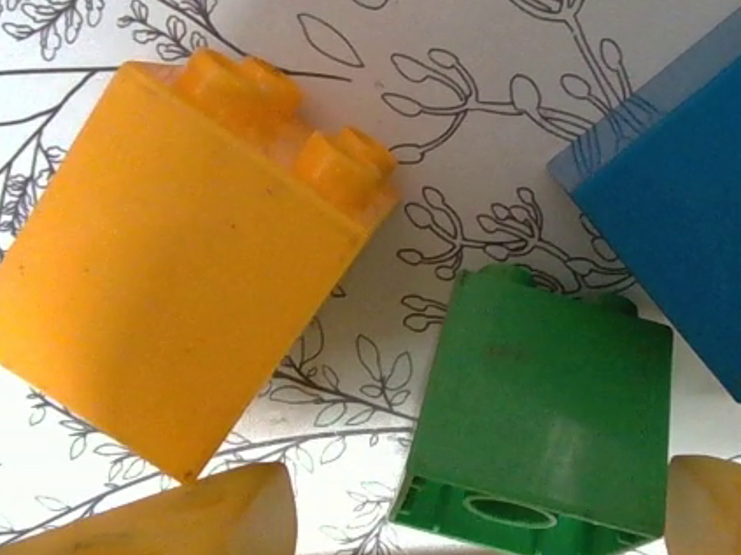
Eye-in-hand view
Looking from the bottom of the picture upward, is the green brick located at (538, 410) seen earlier than the orange brick located at (170, 279)? -> yes
Reading the picture as a north-up map, is the green brick located at (538, 410) further south than the orange brick located at (170, 279)? -> yes
A person faces the camera. To push the orange brick located at (170, 279) toward the green brick located at (538, 410), which way should they slide it, their right or left? -> left
Suppose a pointer is wrongly resting on the green brick located at (538, 410) instead of the orange brick located at (170, 279). To fix it, should it slide right or left in the picture? -> left
